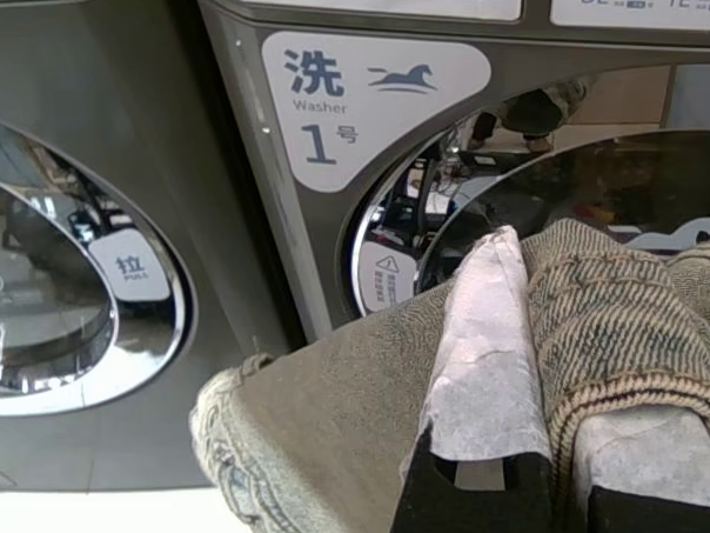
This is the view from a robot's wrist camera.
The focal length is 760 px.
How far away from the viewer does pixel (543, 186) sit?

The camera is separated from pixel (543, 186) by 22 in.

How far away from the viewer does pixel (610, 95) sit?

The camera is separated from pixel (610, 95) by 19 in.

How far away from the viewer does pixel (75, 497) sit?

The camera is separated from pixel (75, 497) by 48 in.

